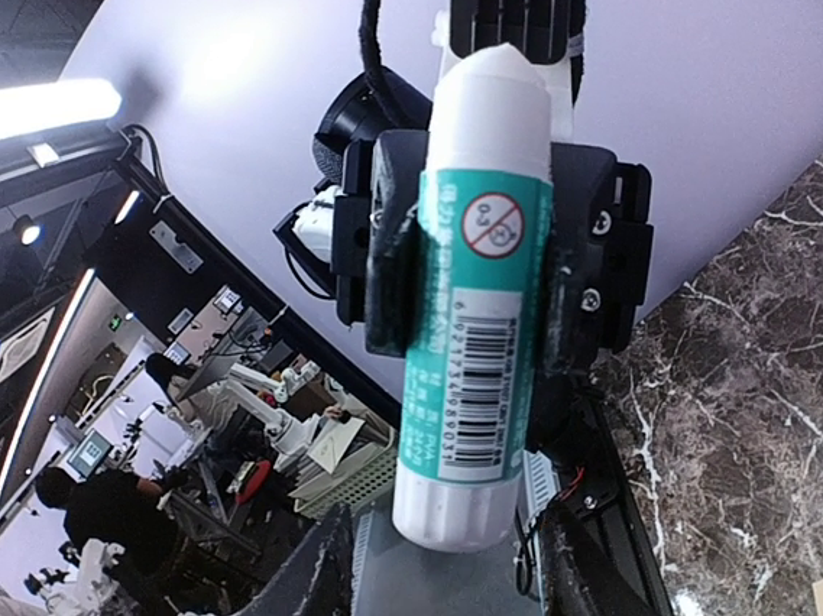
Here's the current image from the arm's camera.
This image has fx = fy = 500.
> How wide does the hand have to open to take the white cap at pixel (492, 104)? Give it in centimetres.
1.9 centimetres
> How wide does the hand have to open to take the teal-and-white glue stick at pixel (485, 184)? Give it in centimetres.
1.9 centimetres
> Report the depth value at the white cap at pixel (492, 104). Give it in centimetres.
7.5 centimetres
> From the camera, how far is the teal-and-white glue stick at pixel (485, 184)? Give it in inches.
2.9 inches
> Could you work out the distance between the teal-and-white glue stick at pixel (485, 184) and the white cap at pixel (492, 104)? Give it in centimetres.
1.3 centimetres
